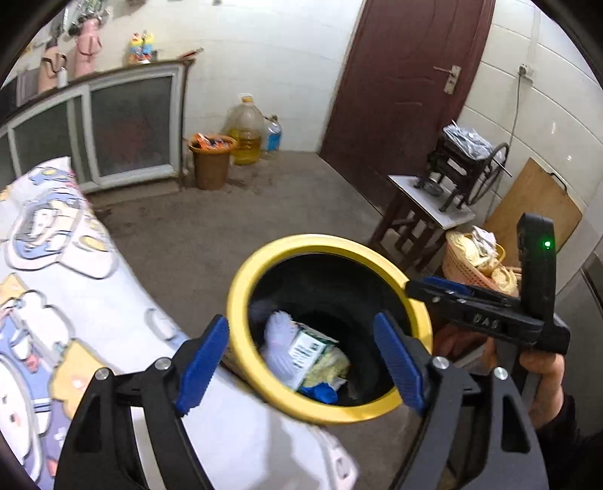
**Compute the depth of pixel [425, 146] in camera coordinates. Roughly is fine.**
Somewhere near 42in.

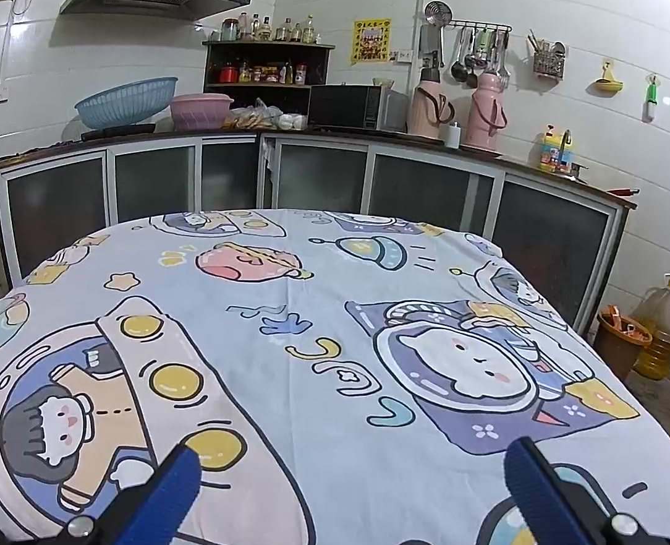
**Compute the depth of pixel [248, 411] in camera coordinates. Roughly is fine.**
Somewhere near 11in.

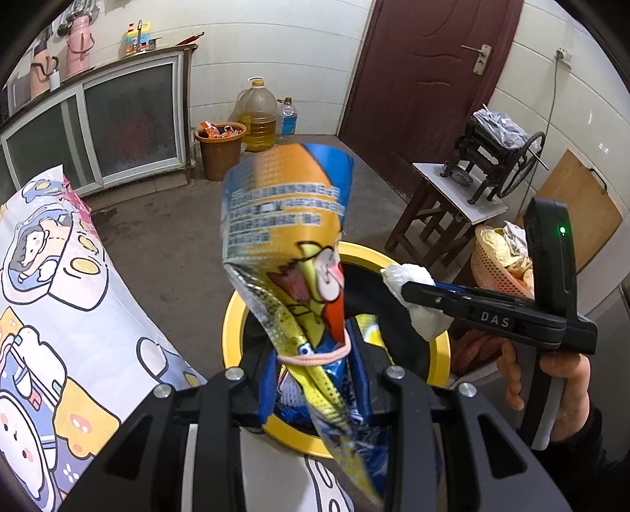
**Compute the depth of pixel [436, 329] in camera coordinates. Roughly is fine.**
Somewhere near 8in.

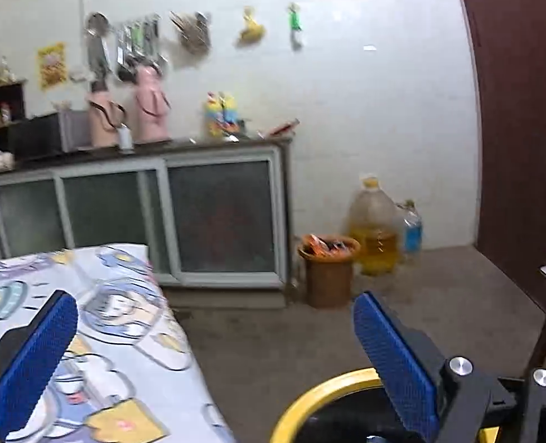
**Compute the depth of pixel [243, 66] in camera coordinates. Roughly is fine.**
Somewhere near 70in.

